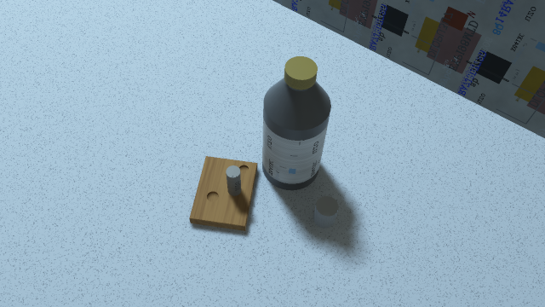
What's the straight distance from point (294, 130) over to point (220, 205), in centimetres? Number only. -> 13
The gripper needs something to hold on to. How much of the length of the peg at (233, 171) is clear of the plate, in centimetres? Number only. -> 4
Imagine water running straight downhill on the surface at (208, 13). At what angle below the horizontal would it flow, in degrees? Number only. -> 0
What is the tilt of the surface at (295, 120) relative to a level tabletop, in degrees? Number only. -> 57
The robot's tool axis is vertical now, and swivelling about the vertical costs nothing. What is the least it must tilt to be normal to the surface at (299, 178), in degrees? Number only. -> 90
